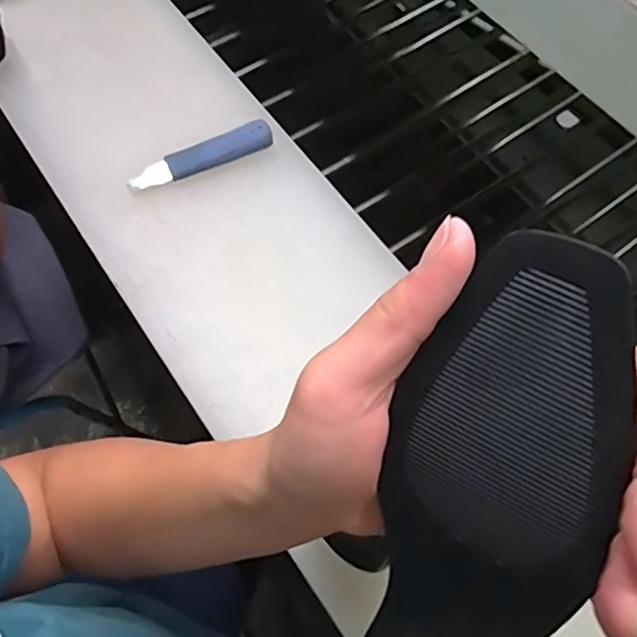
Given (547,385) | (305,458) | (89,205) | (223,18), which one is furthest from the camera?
(223,18)

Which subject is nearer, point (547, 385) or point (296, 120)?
point (547, 385)

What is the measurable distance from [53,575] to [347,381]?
0.268m

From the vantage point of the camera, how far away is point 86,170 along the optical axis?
577 mm

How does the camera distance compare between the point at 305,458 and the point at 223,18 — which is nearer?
the point at 305,458

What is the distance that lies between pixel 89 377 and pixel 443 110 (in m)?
0.898

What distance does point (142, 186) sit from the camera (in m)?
0.577

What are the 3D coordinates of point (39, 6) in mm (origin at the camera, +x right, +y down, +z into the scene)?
(-345, -385, 682)

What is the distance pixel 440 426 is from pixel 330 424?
3.8cm

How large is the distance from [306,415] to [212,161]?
0.453 m

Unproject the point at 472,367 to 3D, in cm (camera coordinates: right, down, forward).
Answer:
(5.0, 1.6, 18.7)

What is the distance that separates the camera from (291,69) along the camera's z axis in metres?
0.734

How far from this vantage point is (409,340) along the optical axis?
186 mm

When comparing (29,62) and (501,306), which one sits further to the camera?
(29,62)

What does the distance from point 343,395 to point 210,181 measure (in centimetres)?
44.8

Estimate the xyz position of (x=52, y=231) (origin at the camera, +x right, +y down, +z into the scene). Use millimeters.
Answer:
(-367, -120, 765)

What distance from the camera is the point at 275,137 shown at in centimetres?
60.0

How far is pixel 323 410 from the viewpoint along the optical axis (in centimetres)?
19.3

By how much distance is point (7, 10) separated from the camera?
670 millimetres

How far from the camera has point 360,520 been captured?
0.236 metres

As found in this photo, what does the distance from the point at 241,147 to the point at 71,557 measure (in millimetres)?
417

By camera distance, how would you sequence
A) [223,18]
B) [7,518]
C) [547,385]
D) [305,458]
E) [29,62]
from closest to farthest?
[547,385] < [305,458] < [7,518] < [29,62] < [223,18]

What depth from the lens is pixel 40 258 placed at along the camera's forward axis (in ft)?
2.401
